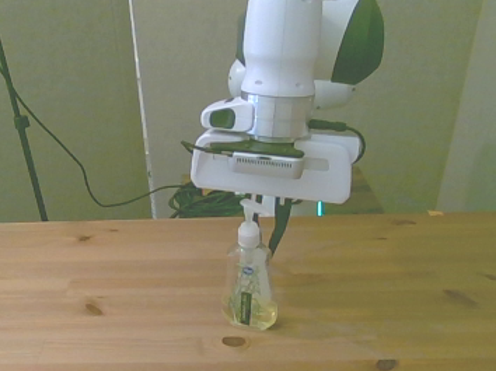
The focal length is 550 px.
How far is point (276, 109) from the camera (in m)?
0.613
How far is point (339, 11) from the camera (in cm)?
65.5
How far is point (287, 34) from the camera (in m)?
0.579
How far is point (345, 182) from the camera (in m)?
0.652
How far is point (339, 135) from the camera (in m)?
0.646
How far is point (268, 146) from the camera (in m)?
0.644
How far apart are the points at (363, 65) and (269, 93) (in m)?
0.140
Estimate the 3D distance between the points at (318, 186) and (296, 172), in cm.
3.2
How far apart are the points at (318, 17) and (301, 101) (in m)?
0.087
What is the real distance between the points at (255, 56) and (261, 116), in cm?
6.4
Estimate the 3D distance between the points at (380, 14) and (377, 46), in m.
0.039
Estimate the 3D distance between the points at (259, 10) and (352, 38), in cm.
13.3
